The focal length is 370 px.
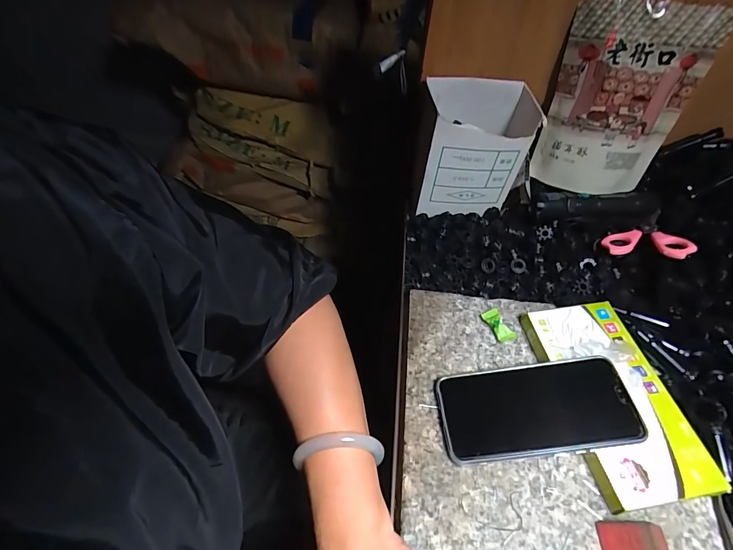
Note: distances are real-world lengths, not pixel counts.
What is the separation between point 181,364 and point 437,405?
223 mm

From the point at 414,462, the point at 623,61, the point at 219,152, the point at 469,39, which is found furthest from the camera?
the point at 219,152

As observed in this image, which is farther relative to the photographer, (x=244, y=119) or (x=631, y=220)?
(x=244, y=119)

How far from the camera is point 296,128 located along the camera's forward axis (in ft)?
3.26

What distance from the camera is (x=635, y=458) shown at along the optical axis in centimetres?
30.0

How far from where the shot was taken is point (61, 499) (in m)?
0.18

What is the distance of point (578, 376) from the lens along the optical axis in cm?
33.5

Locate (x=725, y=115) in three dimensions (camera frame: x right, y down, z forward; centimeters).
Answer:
(44.0, -19.5, 46.0)

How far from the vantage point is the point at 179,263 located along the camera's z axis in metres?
0.21

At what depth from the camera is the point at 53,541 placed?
7.01 inches

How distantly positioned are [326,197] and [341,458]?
0.95m

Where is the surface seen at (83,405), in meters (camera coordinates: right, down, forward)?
(-0.142, 0.066, 0.186)

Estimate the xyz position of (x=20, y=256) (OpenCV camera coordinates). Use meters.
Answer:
(-0.153, -0.008, 0.164)

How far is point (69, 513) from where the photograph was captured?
183 millimetres

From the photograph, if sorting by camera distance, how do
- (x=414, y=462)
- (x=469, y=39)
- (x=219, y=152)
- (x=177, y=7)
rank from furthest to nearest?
(x=219, y=152), (x=177, y=7), (x=469, y=39), (x=414, y=462)

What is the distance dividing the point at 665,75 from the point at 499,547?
47.2 centimetres

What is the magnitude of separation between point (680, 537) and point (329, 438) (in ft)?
0.93

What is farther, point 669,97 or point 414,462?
point 669,97

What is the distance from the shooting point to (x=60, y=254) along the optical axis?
0.17 m

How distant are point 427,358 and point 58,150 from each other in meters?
0.32

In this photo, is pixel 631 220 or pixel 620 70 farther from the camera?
pixel 631 220

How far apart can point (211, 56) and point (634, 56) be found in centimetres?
85.6

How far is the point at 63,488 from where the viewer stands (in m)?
0.18
